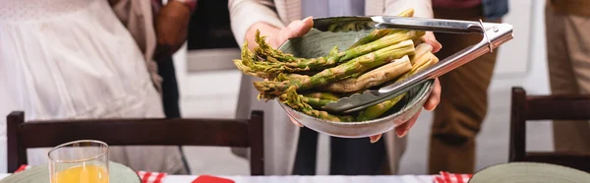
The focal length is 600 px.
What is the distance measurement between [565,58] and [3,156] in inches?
68.8

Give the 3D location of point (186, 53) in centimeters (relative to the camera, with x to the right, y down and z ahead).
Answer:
(-34, -12, 186)

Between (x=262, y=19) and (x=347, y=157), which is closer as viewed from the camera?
(x=262, y=19)

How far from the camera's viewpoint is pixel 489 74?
189cm

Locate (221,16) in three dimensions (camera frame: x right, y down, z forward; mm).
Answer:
(-218, -224, 1788)

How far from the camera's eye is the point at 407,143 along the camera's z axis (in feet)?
6.57

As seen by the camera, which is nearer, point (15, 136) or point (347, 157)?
point (15, 136)

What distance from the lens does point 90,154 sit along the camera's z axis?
3.53 ft

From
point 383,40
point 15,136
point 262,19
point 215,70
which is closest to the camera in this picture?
point 383,40

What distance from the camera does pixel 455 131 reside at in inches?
78.3

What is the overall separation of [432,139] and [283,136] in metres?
0.50

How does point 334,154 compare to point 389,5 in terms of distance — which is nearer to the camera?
point 389,5

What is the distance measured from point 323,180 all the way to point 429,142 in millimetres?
886

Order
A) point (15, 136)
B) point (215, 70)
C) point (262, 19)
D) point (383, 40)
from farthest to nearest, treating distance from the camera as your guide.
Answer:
1. point (215, 70)
2. point (262, 19)
3. point (15, 136)
4. point (383, 40)

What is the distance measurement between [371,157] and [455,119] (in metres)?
0.30

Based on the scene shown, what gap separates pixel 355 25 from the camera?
3.25ft

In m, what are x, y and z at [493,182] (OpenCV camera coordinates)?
(0.34, 0.16, 1.04)

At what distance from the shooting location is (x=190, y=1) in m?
1.80

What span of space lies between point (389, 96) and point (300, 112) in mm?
134

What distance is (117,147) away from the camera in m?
1.89

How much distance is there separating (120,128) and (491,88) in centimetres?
117

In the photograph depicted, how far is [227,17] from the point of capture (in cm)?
178

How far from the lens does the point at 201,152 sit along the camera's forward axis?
202cm
